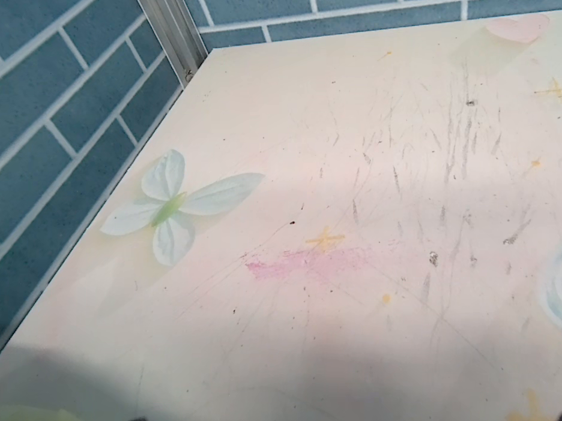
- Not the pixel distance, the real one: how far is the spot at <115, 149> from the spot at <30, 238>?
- 11 cm
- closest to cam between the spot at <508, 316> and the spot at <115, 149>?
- the spot at <508, 316>
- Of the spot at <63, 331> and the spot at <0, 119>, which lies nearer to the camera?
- the spot at <63, 331>
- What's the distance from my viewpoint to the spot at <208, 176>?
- 32 cm
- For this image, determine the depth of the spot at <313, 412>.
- 18 cm
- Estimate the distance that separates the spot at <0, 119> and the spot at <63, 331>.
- 17 cm
